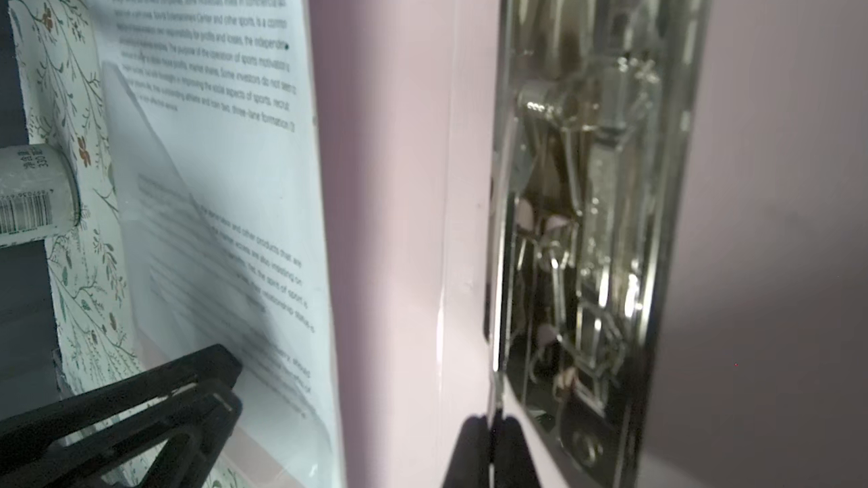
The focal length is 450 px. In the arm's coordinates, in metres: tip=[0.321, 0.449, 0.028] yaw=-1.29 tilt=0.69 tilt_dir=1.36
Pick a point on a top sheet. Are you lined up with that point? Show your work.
Top sheet: at (163, 180)
Where the gripper would land, going straight down: (523, 408)
Gap right in the image ≈ -0.190 m
Gap up in the image ≈ 0.033 m
Image right, in the arm's axes = (cos(yaw), sin(yaw)) = (cos(-1.29), sin(-1.29)) = (0.277, -0.961)
Image up, in the arm's axes = (-sin(yaw), cos(yaw)) = (0.961, 0.277)
Move = gap right * image right + gap up * image up = -0.190 * (0.277, -0.961) + 0.033 * (0.961, 0.277) = (-0.021, 0.192) m
Goal = tip + move = (0.321, 0.449) + (-0.021, 0.192) = (0.300, 0.641) m
Distance to move = sqrt((-0.021)^2 + 0.192^2) = 0.193 m
Lined up (within 0.02 m)? 0.193 >= 0.02, so no
